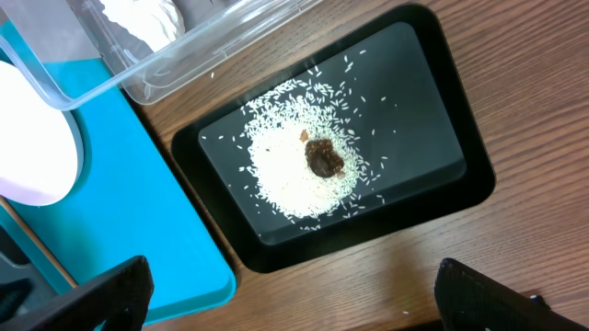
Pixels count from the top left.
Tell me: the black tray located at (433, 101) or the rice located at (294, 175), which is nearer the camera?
the black tray

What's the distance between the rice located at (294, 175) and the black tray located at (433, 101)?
15.7 centimetres

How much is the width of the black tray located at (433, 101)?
20.0 centimetres

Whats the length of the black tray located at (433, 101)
28.5 centimetres

